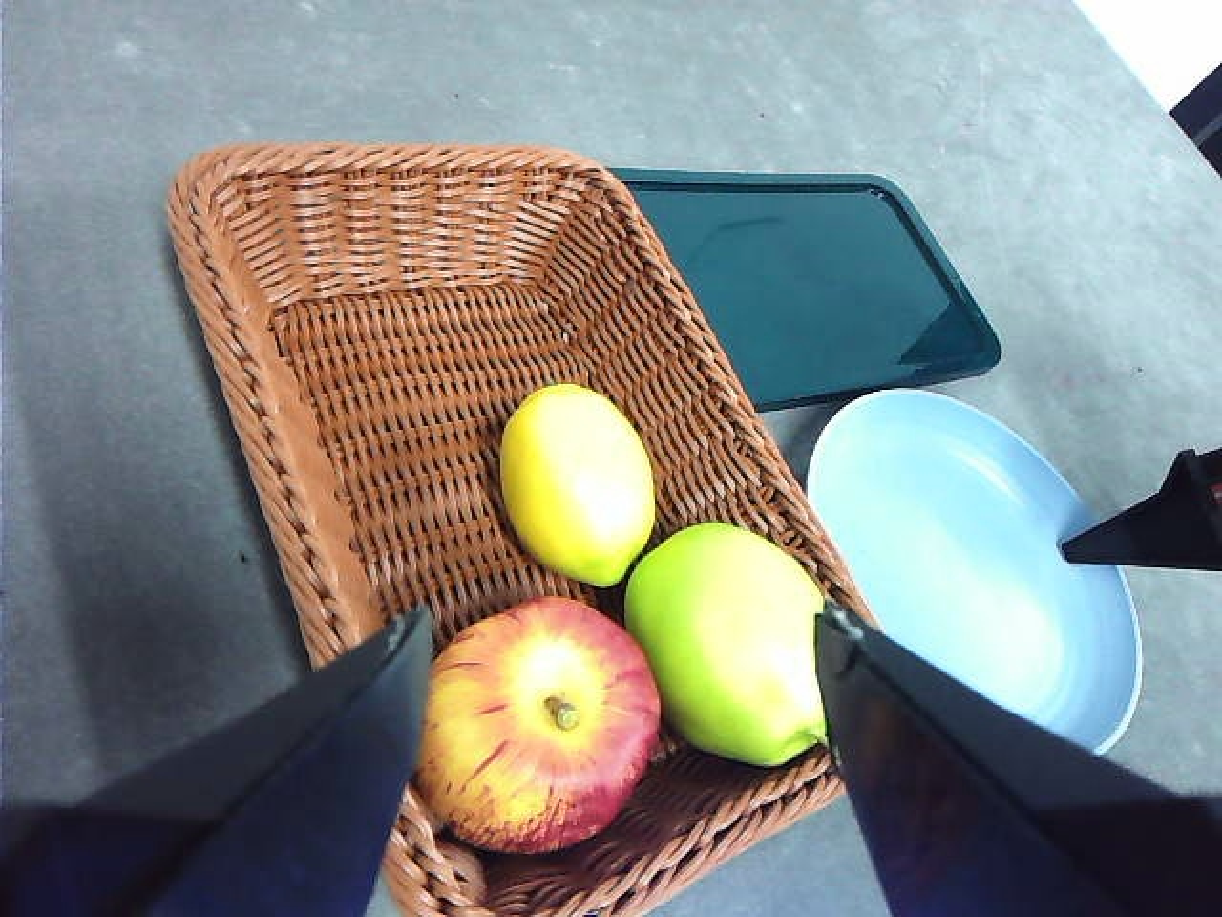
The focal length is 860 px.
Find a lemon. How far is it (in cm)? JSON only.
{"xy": [577, 482], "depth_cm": 30.5}
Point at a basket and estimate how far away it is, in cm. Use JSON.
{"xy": [270, 383], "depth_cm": 28.0}
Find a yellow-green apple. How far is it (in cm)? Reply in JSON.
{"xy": [730, 642], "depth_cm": 27.9}
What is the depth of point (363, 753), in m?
0.091
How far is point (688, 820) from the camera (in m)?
0.080
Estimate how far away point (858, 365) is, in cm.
49.4
